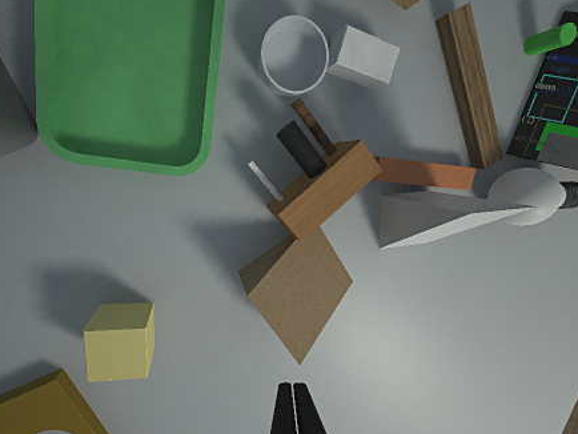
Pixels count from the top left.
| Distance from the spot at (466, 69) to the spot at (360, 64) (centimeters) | 10.2 |
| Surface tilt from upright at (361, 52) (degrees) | 90 |
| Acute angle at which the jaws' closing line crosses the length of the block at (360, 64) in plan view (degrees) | 16 |
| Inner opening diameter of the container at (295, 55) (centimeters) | 4.7 |
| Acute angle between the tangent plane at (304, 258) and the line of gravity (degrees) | 58 |
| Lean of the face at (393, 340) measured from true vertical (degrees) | 90 |
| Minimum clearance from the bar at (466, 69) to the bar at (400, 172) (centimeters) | 0.8 |
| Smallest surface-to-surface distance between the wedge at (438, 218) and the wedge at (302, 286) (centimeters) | 3.8 |
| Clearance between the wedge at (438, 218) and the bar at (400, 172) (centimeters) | 0.5 |
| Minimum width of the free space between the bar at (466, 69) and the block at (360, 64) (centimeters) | 5.3 |
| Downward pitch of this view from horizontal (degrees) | 70 |
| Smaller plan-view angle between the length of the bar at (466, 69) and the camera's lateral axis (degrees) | 65 |
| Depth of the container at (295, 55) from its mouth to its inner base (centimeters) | 1.9 |
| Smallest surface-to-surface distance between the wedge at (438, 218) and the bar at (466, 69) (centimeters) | 4.8 |
